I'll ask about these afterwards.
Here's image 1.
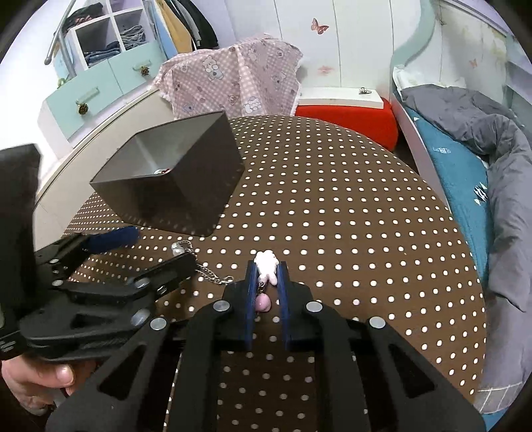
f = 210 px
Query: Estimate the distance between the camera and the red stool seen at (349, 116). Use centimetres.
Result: 107.9 cm
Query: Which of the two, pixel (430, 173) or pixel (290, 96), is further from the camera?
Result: Pixel (290, 96)
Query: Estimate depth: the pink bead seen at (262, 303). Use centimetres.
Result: 11.6 cm
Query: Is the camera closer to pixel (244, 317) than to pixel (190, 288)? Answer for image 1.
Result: Yes
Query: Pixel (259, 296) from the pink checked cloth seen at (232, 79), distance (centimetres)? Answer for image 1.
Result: 92.2 cm
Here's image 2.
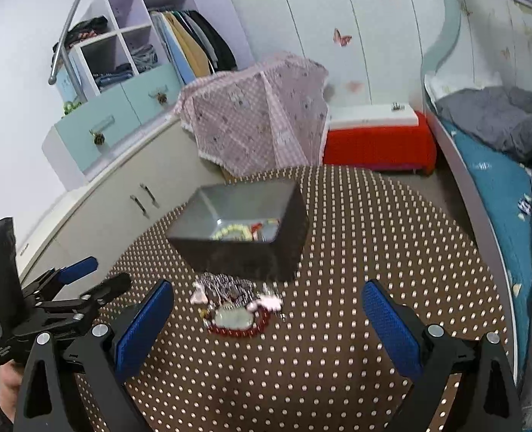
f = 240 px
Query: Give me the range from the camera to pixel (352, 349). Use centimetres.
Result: 16.9 cm
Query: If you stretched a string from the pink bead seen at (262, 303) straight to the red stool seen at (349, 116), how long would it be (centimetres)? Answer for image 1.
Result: 128.3 cm
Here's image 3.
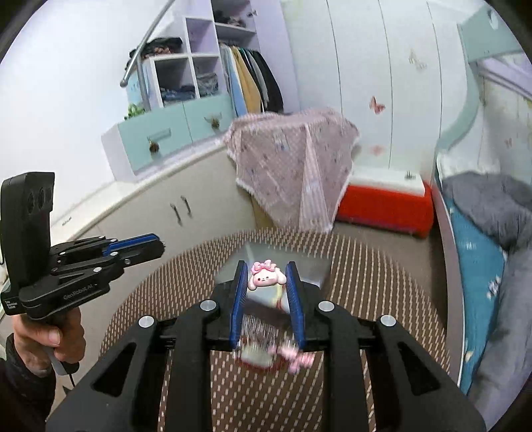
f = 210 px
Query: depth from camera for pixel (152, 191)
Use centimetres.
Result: 78.2 cm
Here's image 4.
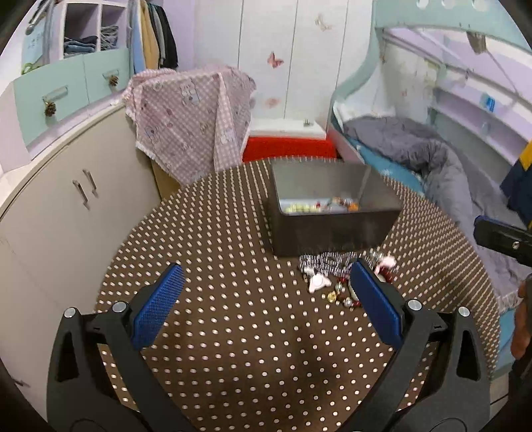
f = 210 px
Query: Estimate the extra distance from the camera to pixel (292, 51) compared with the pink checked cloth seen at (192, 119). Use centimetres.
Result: 38.3 cm
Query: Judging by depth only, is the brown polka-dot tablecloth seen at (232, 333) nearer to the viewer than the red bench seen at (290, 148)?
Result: Yes
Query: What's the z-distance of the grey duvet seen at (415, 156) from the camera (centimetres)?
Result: 94.1 cm
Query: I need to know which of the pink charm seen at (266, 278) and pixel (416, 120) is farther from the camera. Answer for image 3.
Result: Pixel (416, 120)
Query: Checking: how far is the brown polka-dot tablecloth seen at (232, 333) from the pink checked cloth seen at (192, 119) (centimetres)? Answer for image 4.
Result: 91.2 cm
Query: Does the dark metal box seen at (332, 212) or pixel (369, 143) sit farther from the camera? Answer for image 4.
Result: Pixel (369, 143)
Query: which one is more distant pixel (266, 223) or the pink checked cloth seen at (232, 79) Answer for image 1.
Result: The pink checked cloth seen at (232, 79)
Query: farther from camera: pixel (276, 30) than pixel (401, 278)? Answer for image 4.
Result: Yes
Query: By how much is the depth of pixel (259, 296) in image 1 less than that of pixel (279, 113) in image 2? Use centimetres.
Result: 77.0 cm
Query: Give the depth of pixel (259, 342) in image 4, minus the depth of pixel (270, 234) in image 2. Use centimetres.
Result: -14.6 cm
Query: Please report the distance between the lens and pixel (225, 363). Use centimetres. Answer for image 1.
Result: 9.9 cm
